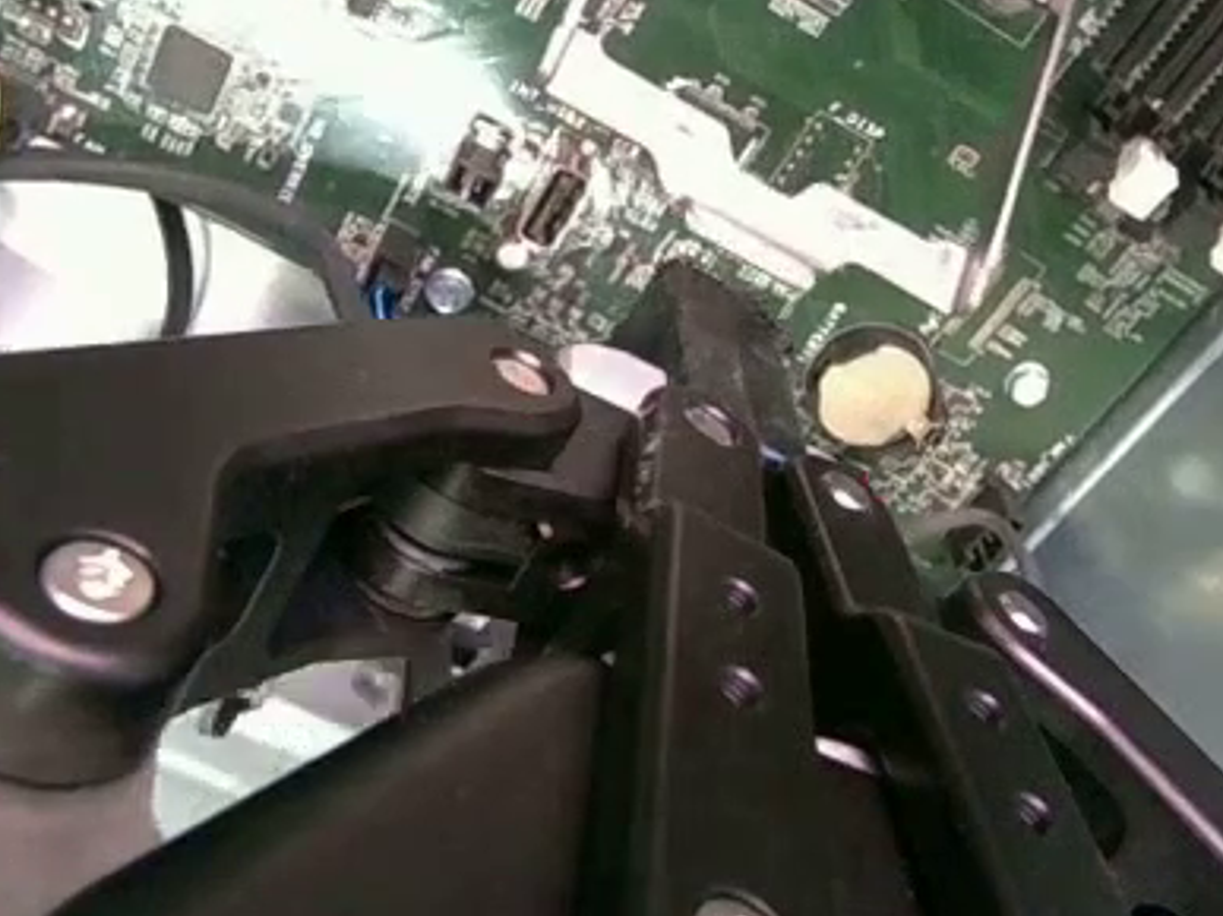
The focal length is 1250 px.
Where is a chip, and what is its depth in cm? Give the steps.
Position in the image: (191, 71)
Opposite edges: (152, 56), (222, 86)
Size in the image = sqrt((222 - 152)^2 + (86 - 56)^2) = 76 px
Physical size ≈ 1.1 cm
Depth = focal length * physical size / size in the image = 1250 * 1.1 / 76 = 18.1 cm
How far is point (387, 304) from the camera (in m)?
0.211
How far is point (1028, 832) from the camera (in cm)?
8.3
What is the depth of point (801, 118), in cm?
19.6
